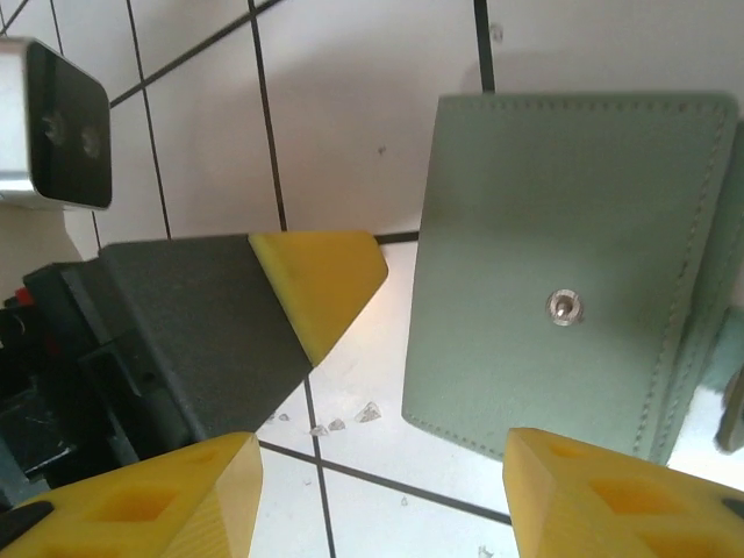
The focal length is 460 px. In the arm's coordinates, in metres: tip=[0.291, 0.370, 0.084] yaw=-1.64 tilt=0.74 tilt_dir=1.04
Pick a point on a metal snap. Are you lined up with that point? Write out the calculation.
Metal snap: at (564, 308)
Going straight down, the gripper lands at: (497, 377)
Error right in the picture ≈ 0.018 m
Error up in the picture ≈ 0.022 m
Picture right, in the arm's axes = (cos(yaw), sin(yaw)) = (cos(-1.64), sin(-1.64)) = (-0.069, -0.998)
Picture up, in the arm's axes = (-sin(yaw), cos(yaw)) = (0.998, -0.069)
Move = error right * picture right + error up * picture up = 0.018 * (-0.069, -0.998) + 0.022 * (0.998, -0.069) = (0.021, -0.019) m
Target = tip + move = (0.291, 0.370) + (0.021, -0.019) = (0.312, 0.351) m
Distance to move = sqrt(0.021^2 + (-0.019)^2) = 0.028 m
Lined up (within 0.02 m)? 0.028 >= 0.02, so no
